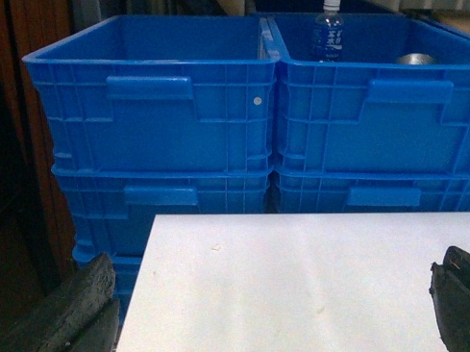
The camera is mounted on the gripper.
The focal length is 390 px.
gripper advance to level with the crate at (168, 89): 37.8 centimeters
sideways offset of the crate at (168, 89) from fingertips: 9.6 centimeters to the left
